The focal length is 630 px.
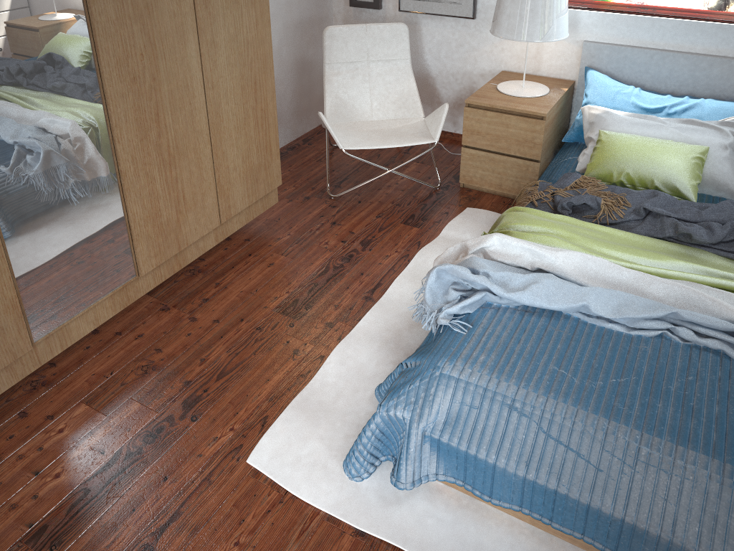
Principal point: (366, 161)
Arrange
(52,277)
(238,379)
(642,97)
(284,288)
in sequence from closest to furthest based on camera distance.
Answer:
(52,277), (238,379), (284,288), (642,97)

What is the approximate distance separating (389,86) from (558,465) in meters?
2.44

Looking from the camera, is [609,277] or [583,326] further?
[609,277]

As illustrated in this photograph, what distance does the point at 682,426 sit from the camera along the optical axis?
1.61 meters

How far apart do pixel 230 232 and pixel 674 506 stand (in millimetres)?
1955

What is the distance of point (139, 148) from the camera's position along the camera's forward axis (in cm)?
221

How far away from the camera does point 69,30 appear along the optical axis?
1890 mm

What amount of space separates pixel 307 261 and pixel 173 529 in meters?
1.30

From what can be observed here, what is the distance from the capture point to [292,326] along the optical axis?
243 centimetres

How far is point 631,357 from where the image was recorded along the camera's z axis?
1834 millimetres

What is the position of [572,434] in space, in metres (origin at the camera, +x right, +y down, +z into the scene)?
(0.53, 0.70, 1.61)

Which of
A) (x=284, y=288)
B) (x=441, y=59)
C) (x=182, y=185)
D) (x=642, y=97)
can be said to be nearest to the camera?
(x=182, y=185)

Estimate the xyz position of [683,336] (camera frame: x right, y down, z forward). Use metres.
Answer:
(0.95, 0.52, 1.88)

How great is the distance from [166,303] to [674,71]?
2.73 meters

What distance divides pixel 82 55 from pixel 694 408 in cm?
203

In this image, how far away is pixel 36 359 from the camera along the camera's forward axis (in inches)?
80.8

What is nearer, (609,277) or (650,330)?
(650,330)

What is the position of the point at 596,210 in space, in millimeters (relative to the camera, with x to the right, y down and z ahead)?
(921, 195, 2507)

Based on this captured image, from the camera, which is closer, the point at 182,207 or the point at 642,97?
the point at 182,207

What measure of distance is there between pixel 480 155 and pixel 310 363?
1555mm

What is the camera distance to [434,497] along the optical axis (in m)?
1.74

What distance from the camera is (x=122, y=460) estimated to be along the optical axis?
1.88 meters

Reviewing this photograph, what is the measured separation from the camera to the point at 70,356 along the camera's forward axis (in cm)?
229
